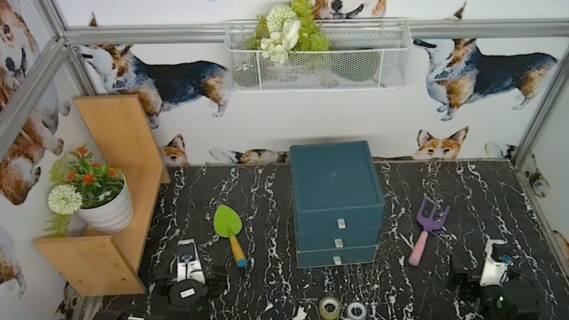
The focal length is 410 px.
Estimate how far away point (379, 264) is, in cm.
102.2
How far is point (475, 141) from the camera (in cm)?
124.0
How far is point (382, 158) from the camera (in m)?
1.285
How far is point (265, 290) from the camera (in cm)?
97.9
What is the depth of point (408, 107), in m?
1.137
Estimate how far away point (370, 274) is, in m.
1.005
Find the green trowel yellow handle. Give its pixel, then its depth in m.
(227, 223), 1.100 m
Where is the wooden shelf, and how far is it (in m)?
(131, 141), 1.073 m
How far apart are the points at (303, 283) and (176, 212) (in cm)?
41.5
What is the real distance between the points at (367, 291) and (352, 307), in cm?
5.5
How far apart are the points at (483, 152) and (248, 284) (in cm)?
81.5
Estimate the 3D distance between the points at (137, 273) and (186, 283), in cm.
25.8
